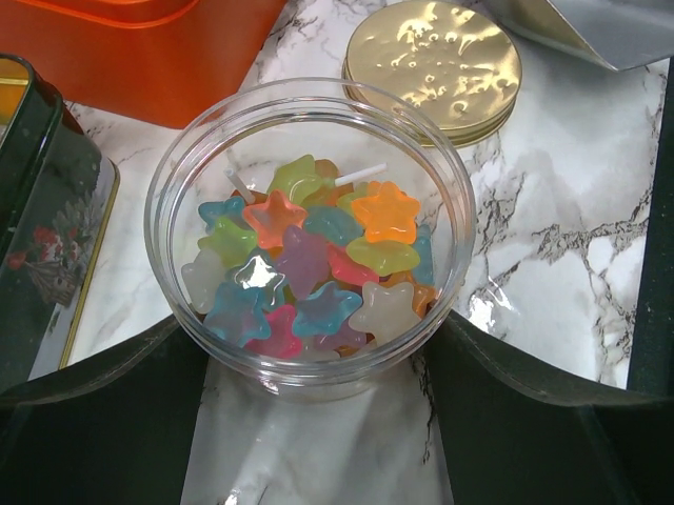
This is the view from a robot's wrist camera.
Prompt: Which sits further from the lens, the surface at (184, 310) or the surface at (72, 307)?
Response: the surface at (72, 307)

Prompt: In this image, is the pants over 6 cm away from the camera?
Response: can't see any pants

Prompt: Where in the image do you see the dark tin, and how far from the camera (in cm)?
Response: (47, 241), 13 cm

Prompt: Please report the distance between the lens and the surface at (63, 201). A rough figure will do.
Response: 14 cm

